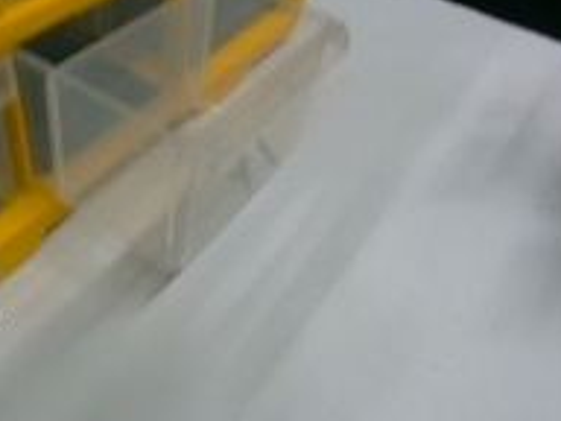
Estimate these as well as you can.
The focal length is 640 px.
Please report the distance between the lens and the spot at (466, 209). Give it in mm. 377
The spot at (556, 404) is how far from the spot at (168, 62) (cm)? 24.7
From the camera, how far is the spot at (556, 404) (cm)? 29.9
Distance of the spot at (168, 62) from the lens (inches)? 12.6
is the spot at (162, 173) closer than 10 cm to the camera No.
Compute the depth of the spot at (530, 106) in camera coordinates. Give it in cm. 45.9
